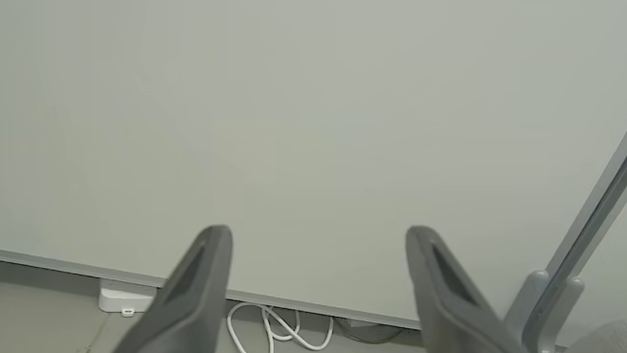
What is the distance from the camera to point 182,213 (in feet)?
2.457

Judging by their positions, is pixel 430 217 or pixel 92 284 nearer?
pixel 430 217

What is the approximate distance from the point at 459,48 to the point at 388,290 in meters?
0.432

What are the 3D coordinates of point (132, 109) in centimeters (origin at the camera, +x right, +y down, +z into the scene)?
(-25.4, -9.4, 67.7)

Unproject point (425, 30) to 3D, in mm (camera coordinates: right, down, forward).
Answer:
(156, -202, 652)

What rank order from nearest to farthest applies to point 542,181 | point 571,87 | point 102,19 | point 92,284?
point 102,19, point 571,87, point 542,181, point 92,284

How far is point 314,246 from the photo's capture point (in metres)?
0.786

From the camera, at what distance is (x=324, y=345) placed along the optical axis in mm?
853

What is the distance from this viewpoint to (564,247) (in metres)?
0.819

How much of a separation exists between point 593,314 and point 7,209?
3.527ft

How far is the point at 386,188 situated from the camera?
0.749 metres

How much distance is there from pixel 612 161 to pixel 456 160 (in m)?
0.270

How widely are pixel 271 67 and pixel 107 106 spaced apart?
0.237 m

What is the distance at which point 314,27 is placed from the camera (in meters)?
0.644

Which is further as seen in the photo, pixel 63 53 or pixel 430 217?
pixel 430 217

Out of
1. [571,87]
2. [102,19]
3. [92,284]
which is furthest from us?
[92,284]

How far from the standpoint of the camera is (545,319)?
88.1 cm

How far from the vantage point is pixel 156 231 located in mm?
760

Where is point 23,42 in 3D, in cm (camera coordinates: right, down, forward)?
(-38.0, -17.6, 63.5)

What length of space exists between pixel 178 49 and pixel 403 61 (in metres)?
0.310

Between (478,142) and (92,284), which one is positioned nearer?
(478,142)

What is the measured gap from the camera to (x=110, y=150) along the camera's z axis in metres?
0.701

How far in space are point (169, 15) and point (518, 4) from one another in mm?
471
